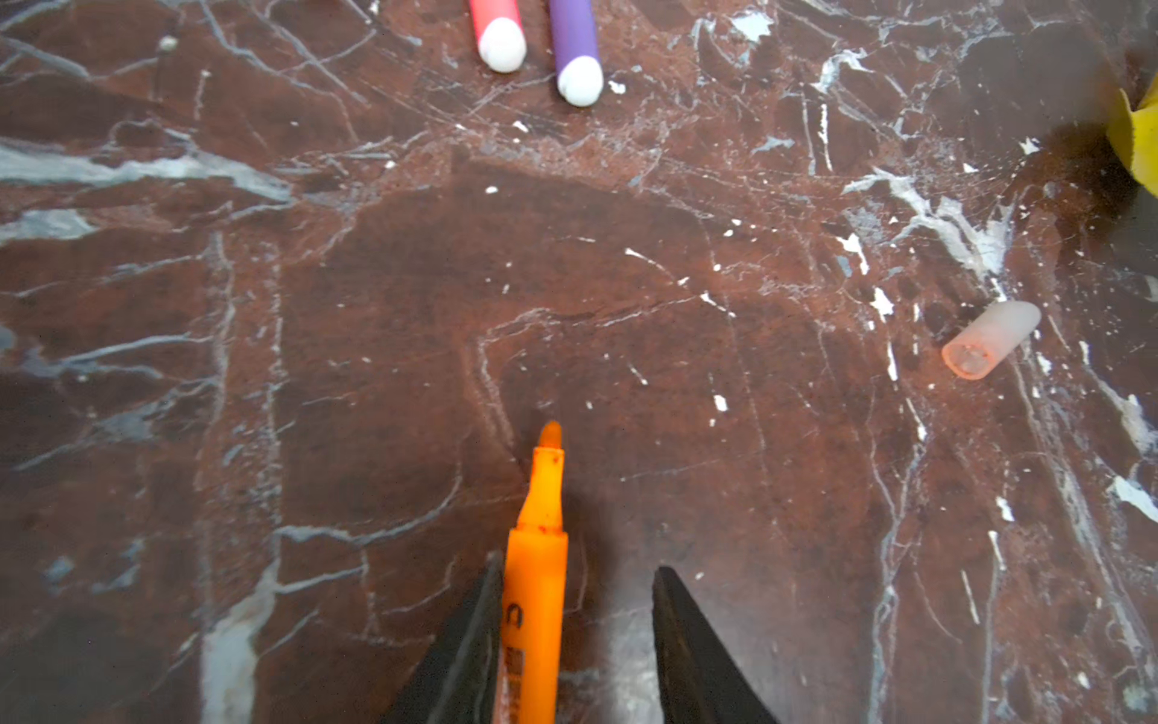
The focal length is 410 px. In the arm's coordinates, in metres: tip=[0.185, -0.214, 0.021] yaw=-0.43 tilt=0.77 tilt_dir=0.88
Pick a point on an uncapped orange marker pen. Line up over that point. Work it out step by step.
Uncapped orange marker pen: pixel (535, 596)
Going straight down, the gripper lands at: (573, 595)
Offset right in the picture ≈ -0.009 m
Offset up in the picture ≈ 0.001 m
Picture right, in the arm's axes = (cos(yaw), sin(yaw)) = (cos(-0.43), sin(-0.43)) = (0.909, -0.417)
Picture up, in the arm's axes = (-sin(yaw), cos(yaw)) = (0.417, 0.909)
Move = offset right * picture right + offset up * picture up = -0.009 * (0.909, -0.417) + 0.001 * (0.417, 0.909) = (-0.008, 0.005) m
Goal = tip + move = (0.185, -0.214) + (-0.008, 0.005) = (0.177, -0.209) m
Distance to move = sqrt((-0.008)^2 + 0.005^2) = 0.009 m
Already lined up (within 0.02 m)? 0.009 < 0.02, so yes
